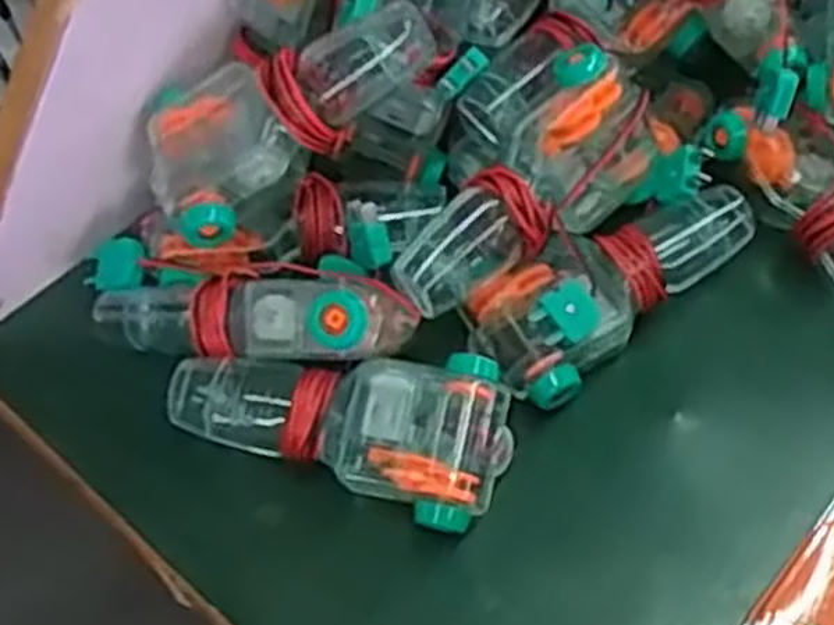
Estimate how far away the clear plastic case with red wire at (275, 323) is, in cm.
41.3
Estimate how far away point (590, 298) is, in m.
0.41
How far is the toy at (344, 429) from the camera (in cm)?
41.3
